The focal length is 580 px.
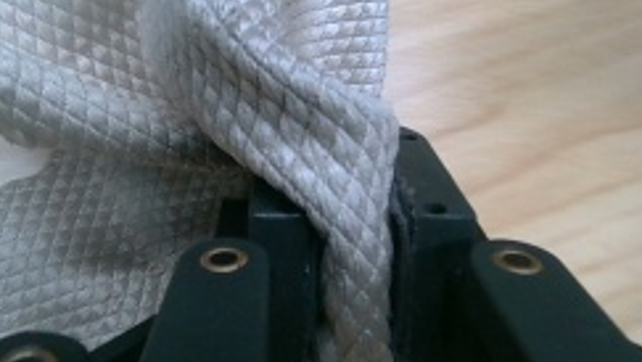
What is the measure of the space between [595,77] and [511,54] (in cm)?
2.4

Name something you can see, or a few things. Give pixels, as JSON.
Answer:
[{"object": "cloth", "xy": [157, 19]}]

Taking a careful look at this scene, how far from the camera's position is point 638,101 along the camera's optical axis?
156mm

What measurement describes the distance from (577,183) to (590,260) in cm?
1.9

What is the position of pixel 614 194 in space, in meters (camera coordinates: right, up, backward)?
(0.071, -0.003, -0.145)

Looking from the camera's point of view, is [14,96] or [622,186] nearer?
[14,96]

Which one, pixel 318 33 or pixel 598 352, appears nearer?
pixel 598 352

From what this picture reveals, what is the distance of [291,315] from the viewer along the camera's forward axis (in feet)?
0.257

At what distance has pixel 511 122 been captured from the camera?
0.474 feet

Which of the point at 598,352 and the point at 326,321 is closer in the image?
the point at 598,352

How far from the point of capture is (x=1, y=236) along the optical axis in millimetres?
89

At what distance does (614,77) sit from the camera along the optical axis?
15.7 centimetres

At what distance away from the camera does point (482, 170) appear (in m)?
0.138

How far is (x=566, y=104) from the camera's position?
150 mm

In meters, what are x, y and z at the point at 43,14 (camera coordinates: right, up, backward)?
(-0.042, 0.025, -0.082)

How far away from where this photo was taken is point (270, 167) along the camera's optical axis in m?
0.079

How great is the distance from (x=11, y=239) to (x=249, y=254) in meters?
0.044
